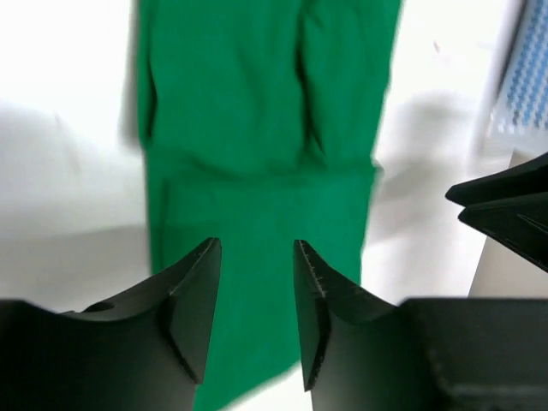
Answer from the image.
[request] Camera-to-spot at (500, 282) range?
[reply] 28.0 inches.
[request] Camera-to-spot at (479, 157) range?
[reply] 19.6 inches.
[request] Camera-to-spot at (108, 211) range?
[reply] 7.0 inches.
